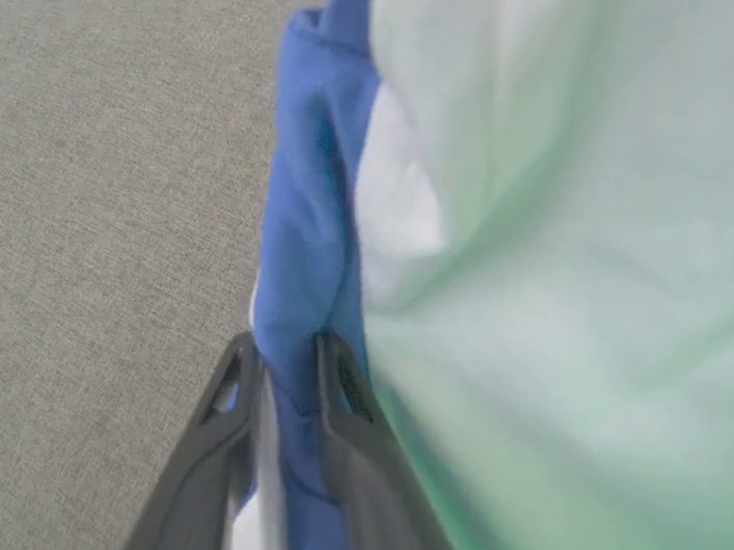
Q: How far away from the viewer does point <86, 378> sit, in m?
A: 0.174 metres
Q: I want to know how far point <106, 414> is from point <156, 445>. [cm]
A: 2.4 centimetres
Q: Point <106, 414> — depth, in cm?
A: 16.7 centimetres
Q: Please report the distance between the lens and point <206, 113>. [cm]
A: 20.6 centimetres
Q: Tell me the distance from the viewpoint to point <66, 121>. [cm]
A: 21.9 centimetres
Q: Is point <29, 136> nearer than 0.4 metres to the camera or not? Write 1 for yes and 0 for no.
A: 1
